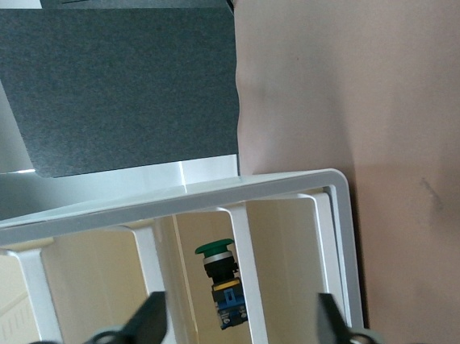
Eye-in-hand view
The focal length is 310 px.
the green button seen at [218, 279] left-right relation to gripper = left
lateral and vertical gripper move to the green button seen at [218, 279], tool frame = left: 0.029 m and down: 0.023 m
